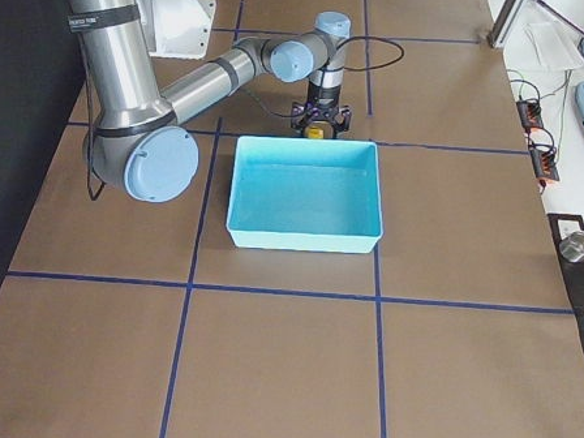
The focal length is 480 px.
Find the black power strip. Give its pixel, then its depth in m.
(545, 170), 1.277 m
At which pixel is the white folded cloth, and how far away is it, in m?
(548, 44), 1.589 m
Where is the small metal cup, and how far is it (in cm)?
(575, 247), 108.2 cm
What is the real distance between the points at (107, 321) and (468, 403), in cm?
71.7
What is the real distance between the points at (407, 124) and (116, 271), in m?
0.801
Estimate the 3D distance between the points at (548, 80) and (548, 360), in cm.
90.6
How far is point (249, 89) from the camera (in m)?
1.334
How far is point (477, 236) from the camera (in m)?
1.088
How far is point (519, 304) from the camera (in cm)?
100.3
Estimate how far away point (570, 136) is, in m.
1.378
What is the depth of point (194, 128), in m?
1.263
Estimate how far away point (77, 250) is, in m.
1.069
